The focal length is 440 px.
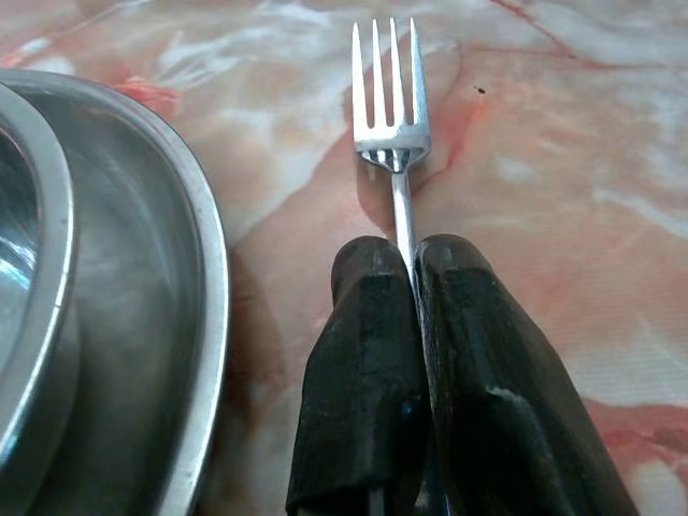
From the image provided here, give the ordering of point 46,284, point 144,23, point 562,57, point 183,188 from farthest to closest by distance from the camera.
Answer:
point 144,23, point 562,57, point 183,188, point 46,284

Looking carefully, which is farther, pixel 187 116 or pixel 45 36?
pixel 45 36

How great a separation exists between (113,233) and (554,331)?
0.120 metres

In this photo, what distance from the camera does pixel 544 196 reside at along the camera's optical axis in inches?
5.04

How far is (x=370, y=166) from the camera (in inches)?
5.50

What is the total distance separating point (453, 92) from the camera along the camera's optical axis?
16.1 cm

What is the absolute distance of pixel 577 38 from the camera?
179 mm

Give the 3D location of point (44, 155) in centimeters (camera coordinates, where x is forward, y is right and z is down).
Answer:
(8.0, -5.6, -1.8)

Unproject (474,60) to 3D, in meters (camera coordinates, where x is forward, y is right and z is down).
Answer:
(0.173, 0.054, -0.077)

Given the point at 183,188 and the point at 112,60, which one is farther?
the point at 112,60

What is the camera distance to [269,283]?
11.7cm

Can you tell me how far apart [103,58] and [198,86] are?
0.190ft

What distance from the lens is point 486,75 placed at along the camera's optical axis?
167mm

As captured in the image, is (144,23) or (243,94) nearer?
(243,94)

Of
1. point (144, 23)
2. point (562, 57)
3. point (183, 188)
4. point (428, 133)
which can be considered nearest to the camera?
point (183, 188)

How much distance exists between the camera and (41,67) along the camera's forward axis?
19.9 cm

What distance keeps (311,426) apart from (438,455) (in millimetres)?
25

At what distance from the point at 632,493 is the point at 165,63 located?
0.712 ft

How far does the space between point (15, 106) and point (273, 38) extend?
12.8 cm

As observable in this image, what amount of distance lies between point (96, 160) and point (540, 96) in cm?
15.2

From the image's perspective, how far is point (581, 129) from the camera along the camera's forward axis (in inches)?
5.70

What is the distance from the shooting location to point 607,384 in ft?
0.318

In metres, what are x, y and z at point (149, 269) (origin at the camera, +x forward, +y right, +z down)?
(0.113, -0.051, 0.005)
